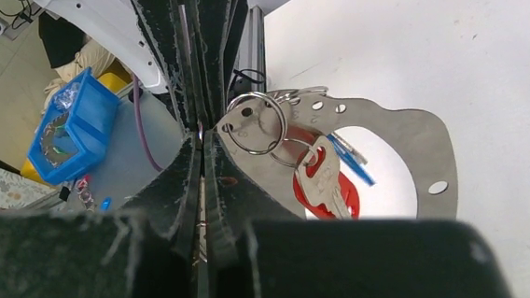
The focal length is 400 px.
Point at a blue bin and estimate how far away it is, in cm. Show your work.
Location: (84, 139)
Endpoints: (53, 183), (97, 82)
Span in the image = √((97 - 53)² + (183 - 82)²) = 110 px
Physical span ≈ 25.4 cm
Distance from the camera = focal length × physical span / span in the image = 400 × 25.4 / 110 = 92.4 cm
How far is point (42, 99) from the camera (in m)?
2.938
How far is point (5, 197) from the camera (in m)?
2.418
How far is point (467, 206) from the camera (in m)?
0.339
